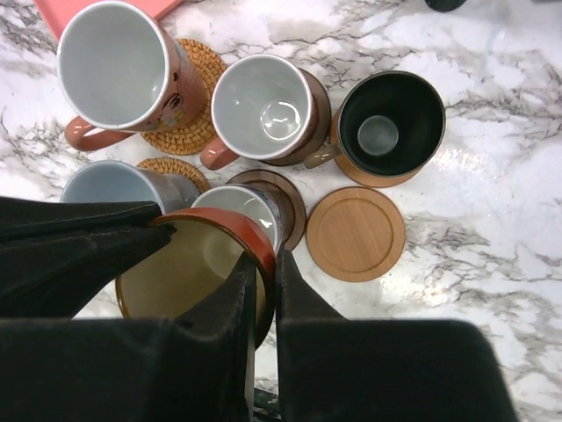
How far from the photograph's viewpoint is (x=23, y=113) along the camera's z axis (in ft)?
1.189

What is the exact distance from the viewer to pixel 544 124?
28.8 cm

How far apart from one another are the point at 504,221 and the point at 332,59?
8.26 inches

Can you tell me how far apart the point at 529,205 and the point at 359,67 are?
0.192 meters

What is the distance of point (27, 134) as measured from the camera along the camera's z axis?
365 mm

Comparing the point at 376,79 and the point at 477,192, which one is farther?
the point at 477,192

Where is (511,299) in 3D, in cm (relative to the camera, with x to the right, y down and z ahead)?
(20.8, 7.9, 31.0)

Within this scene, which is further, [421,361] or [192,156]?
[192,156]

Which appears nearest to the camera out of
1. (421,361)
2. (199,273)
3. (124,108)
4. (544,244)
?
(421,361)

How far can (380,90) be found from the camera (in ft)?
0.787

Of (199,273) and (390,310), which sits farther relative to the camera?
(390,310)

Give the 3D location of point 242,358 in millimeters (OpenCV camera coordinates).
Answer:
(-8, 29, 69)

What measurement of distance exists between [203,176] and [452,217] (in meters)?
0.236

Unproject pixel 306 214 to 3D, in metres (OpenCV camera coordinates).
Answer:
(0.022, 0.002, 0.328)

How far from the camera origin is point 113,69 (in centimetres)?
26.8

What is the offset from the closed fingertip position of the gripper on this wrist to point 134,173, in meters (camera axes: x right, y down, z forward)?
(-0.098, -0.047, 0.092)

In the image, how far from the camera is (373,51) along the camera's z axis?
30.1 centimetres

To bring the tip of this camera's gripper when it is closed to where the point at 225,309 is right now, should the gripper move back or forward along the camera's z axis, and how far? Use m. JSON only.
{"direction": "back", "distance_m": 0.064}

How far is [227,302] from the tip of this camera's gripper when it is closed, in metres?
0.060

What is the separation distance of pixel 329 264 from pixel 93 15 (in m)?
0.266

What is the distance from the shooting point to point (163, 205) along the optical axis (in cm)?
24.1

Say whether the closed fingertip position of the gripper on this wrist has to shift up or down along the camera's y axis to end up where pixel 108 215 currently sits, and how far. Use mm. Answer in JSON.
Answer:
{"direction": "up", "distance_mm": 19}

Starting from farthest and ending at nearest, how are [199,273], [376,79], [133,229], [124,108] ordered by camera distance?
[124,108] > [376,79] > [199,273] > [133,229]

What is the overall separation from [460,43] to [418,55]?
0.035 metres

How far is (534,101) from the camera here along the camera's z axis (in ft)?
0.940

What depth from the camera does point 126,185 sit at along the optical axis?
0.273 m

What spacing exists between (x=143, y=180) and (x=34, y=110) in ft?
0.678
